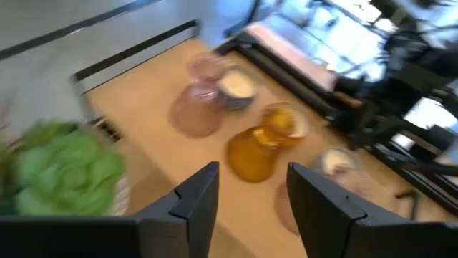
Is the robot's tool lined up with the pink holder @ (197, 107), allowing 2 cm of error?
no

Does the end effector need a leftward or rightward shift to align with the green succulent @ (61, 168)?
left

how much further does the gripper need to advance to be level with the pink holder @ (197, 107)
about 17.4 cm

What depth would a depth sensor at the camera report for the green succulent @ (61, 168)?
about 22.6 cm

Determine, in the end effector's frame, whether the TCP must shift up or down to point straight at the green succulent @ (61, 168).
down

